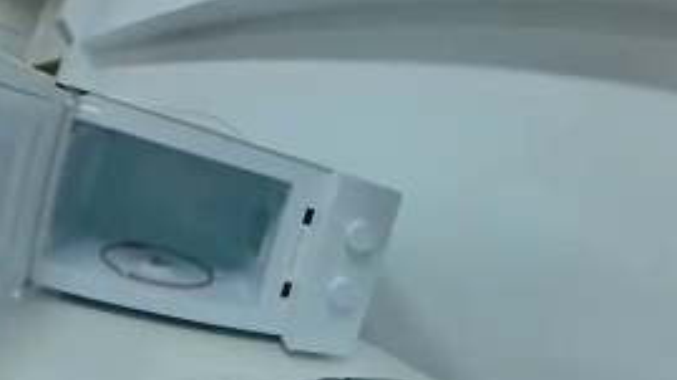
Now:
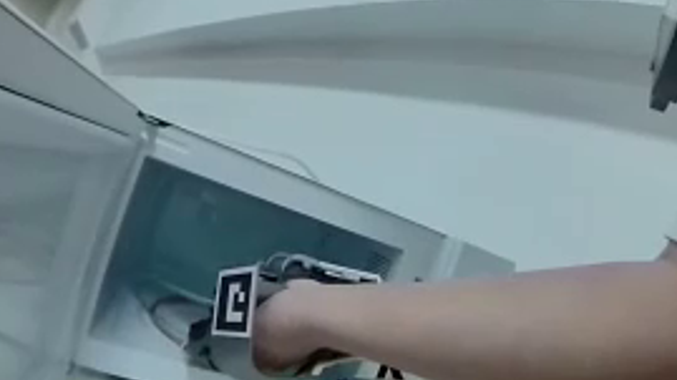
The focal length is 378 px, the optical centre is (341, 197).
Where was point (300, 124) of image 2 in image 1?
[261, 95]
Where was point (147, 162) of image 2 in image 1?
[75, 123]
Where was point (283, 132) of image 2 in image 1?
[247, 103]
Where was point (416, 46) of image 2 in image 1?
[358, 11]
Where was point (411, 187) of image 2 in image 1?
[354, 142]
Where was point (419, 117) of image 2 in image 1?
[360, 77]
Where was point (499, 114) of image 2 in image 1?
[429, 67]
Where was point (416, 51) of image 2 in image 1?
[358, 16]
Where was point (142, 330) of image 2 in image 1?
[91, 261]
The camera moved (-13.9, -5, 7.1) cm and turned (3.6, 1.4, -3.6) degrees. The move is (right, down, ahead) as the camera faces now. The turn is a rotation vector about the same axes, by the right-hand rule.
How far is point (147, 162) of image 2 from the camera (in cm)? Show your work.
Same point in image 1: (75, 123)
Lens distortion: too large to triangulate
Depth by eye ~ 31.5 cm
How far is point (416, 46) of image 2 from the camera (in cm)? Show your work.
Same point in image 1: (358, 11)
Lens distortion: too large to triangulate
Depth by eye ~ 90.9 cm
